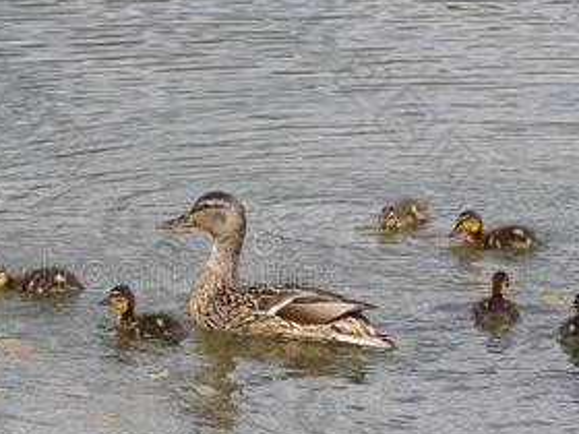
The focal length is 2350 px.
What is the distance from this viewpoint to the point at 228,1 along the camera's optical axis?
71.4 ft

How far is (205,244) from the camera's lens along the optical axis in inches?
598

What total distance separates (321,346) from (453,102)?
5584 millimetres

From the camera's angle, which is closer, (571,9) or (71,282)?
(71,282)

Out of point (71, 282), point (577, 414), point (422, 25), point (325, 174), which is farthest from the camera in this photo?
point (422, 25)

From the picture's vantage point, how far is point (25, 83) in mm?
18534

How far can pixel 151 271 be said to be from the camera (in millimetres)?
14317

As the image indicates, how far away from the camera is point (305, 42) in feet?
65.9

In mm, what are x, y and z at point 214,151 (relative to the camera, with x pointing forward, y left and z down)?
(16695, 537, -463)

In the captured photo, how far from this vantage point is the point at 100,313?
520 inches

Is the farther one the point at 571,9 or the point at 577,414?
the point at 571,9

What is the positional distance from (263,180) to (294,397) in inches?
167

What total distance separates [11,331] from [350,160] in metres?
4.43

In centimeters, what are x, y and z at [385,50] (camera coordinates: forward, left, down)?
(1979, -81, -140)

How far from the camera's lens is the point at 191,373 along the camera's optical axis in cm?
1241

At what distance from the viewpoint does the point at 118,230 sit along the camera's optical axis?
14906 mm

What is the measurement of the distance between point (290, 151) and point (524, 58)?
134 inches

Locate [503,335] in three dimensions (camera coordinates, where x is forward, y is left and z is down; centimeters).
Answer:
(1271, -115, 64)

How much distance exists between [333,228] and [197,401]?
3.40m

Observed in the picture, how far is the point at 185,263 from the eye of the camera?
14.6 m

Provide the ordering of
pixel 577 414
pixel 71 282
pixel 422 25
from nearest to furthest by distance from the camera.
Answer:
pixel 577 414, pixel 71 282, pixel 422 25

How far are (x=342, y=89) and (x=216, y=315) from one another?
5581 mm

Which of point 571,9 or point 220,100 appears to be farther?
point 571,9
